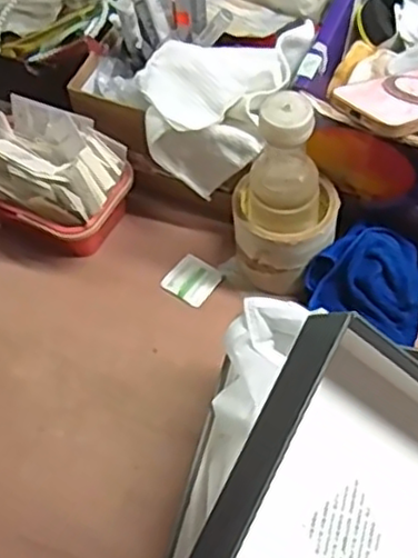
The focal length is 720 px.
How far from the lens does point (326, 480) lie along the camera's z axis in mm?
368

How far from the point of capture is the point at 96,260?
68.4 cm

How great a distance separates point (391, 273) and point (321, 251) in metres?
0.06

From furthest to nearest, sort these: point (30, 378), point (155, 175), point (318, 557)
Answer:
point (155, 175)
point (30, 378)
point (318, 557)

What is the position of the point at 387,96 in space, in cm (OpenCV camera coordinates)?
(14.6, -14.9, 57.6)

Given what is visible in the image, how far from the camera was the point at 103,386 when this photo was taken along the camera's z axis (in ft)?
2.00

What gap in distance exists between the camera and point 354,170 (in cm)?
62.9

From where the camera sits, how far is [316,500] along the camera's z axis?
1.195 ft

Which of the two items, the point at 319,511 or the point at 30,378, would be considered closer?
the point at 319,511

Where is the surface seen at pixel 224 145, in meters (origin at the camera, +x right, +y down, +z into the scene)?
(0.013, -0.114, 0.611)

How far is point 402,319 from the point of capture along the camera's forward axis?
596 mm

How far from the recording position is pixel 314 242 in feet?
1.96

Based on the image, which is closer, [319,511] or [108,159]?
[319,511]

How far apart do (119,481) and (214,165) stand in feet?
0.90

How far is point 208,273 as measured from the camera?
2.168 feet

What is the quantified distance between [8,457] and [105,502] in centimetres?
8.8

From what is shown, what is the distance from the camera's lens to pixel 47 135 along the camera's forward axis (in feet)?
2.21

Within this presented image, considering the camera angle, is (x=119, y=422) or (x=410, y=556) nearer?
(x=410, y=556)

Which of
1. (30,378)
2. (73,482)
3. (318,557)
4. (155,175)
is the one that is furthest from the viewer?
(155,175)

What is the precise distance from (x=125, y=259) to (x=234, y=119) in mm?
170

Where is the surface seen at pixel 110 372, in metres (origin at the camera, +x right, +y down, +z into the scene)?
(-0.083, 0.080, 0.617)

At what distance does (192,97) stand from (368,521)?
0.37 meters

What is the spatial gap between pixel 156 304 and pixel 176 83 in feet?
0.64
